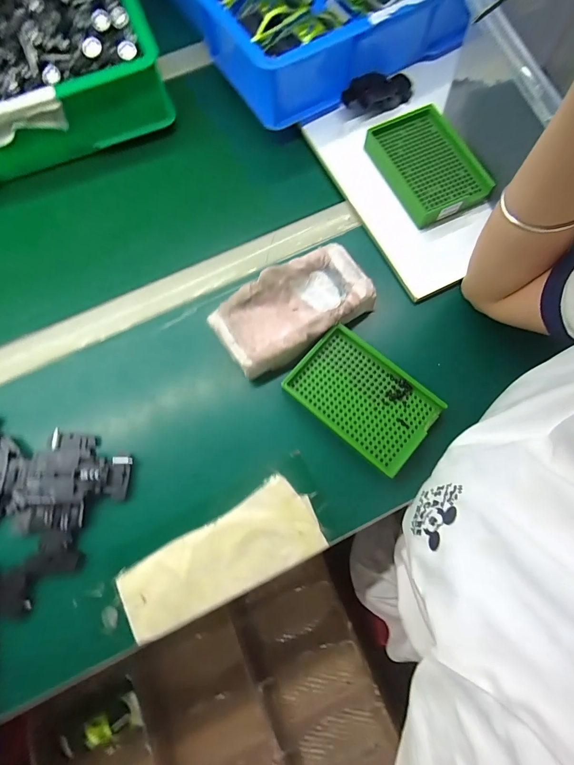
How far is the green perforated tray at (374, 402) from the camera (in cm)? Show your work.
Endpoints: (306, 353), (420, 444)
Real size ≈ 14.7 cm
Size in the image = √((420 - 306)² + (444 - 353)²) = 146 px
Focal length ≈ 330 px
Distance = focal length × real size / size in the image = 330 × 14.7 / 146 = 33.2 cm
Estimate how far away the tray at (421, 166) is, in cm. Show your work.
Endpoints: (395, 117), (461, 212)
Real size ≈ 13.7 cm
Size in the image = √((461 - 395)² + (212 - 117)²) = 116 px
Distance = focal length × real size / size in the image = 330 × 13.7 / 116 = 39.0 cm
